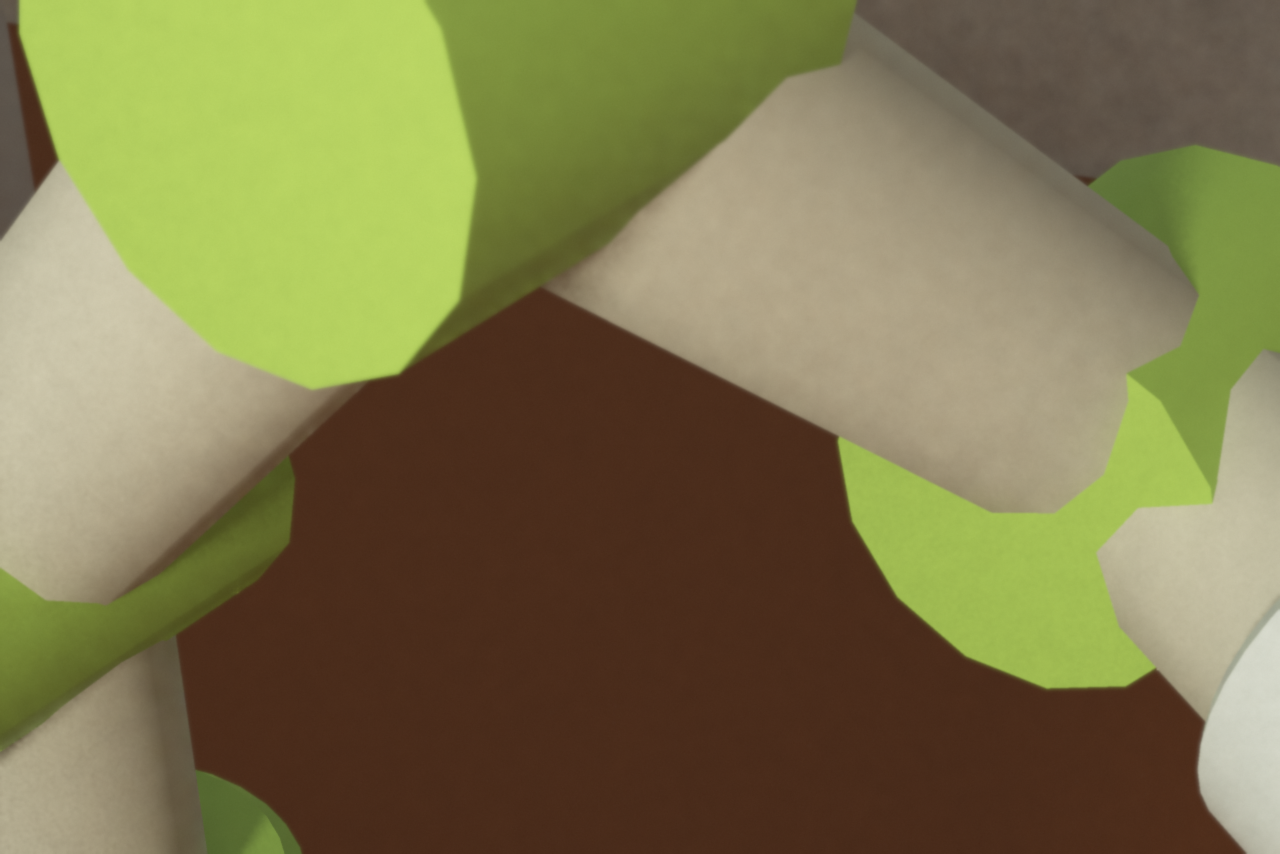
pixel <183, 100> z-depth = 26.5cm
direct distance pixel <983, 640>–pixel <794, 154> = 13.9cm
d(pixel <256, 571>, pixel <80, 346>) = 11.7cm
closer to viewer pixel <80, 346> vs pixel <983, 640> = pixel <80, 346>
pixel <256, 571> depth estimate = 43.2cm
